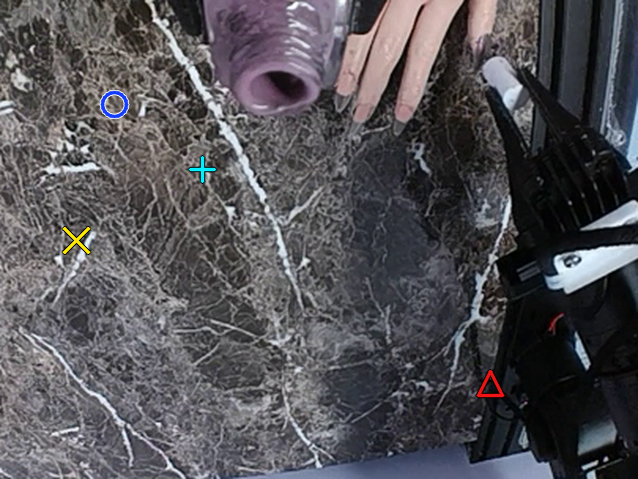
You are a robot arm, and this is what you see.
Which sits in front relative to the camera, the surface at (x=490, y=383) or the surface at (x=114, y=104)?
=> The surface at (x=114, y=104)
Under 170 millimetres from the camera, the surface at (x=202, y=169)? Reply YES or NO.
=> NO
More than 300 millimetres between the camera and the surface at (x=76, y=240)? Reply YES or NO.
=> YES
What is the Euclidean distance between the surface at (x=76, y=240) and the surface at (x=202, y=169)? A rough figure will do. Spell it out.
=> One hundred thirteen millimetres
